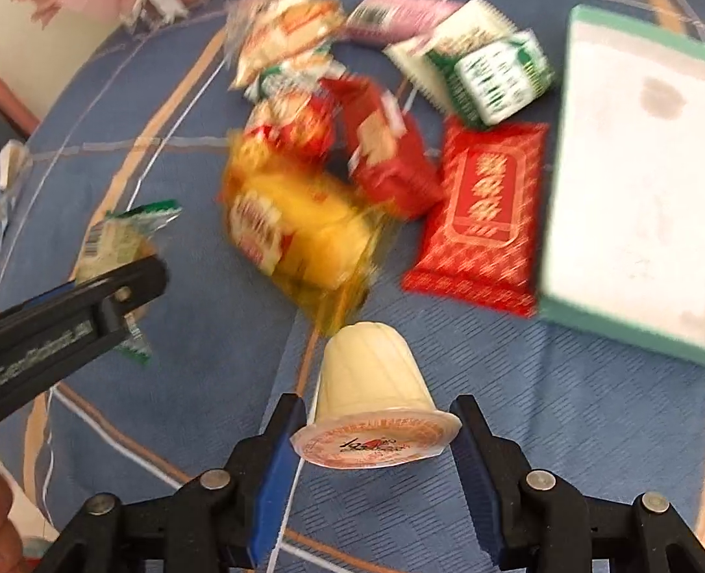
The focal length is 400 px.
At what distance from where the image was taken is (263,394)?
18.7 centimetres

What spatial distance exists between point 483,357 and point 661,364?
0.086 m

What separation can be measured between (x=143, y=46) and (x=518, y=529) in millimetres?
629

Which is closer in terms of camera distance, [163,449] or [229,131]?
[163,449]

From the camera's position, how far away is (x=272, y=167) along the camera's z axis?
19.4cm

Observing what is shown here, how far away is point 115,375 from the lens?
218 millimetres

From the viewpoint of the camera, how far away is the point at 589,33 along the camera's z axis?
0.209 metres

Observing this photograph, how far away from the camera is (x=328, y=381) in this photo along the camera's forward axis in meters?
0.113

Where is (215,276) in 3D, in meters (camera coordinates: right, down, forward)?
(-0.079, -0.006, 0.223)

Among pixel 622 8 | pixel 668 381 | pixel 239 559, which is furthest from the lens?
pixel 622 8

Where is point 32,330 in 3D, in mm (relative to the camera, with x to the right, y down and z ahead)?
(-81, 10, 76)

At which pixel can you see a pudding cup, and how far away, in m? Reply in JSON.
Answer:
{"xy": [372, 400], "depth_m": 0.098}

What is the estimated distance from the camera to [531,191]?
0.178 m

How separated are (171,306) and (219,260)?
0.136 feet

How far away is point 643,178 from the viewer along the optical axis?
0.170 metres

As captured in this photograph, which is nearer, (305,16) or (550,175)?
(550,175)

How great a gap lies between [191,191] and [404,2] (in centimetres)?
20.5

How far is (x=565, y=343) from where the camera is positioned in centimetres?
15.6
